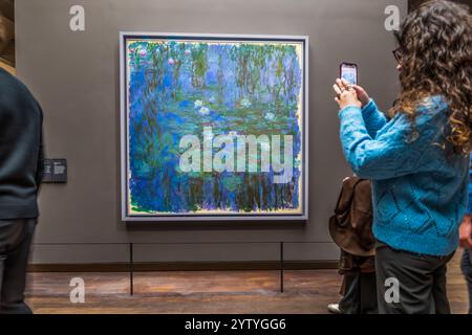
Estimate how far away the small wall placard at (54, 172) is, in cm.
378.3
